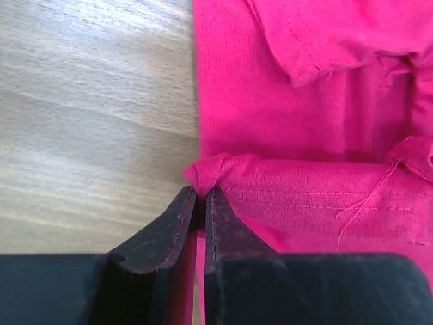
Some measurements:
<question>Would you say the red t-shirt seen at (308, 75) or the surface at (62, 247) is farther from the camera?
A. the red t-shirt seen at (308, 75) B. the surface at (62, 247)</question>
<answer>B</answer>
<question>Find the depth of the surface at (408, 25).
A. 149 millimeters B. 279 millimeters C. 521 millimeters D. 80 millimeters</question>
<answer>A</answer>
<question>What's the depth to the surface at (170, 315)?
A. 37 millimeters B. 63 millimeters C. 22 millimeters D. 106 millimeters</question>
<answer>B</answer>
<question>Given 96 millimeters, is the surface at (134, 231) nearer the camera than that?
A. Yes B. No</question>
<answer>B</answer>
